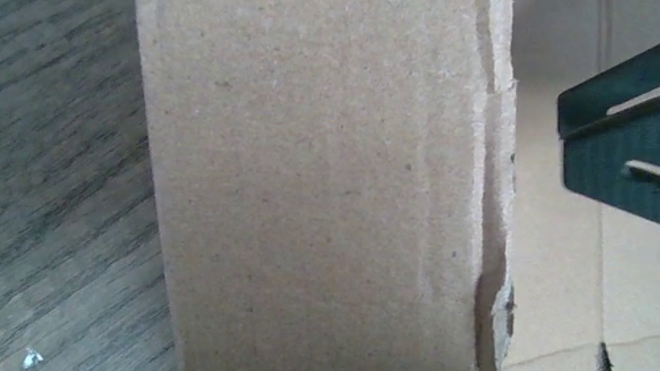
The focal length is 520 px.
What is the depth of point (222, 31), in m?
0.064
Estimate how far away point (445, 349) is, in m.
0.072
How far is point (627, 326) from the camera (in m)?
0.234
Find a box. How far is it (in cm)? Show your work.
Location: (322, 197)
Edges: (159, 209), (510, 209)
Size in the image = 510 - 159 = 351 px
Real size ≈ 4.6 cm
Depth = focal length · real size / size in the image = 520 · 4.6 / 351 = 6.8 cm
